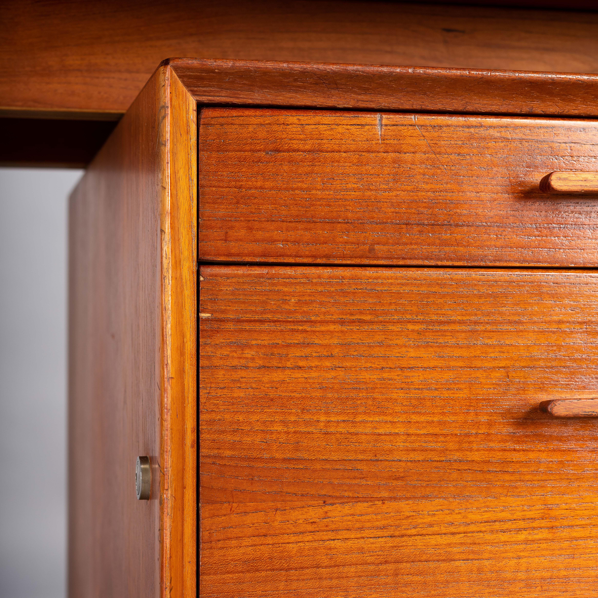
Relative to the camera, the spot at [232, 221] sits at a depth of 41.4 cm.
Seen from the camera, the round metal lock lies at a depth of 41.6 cm.
The spot at [175, 373] has a depth from the camera of 40.2 cm.
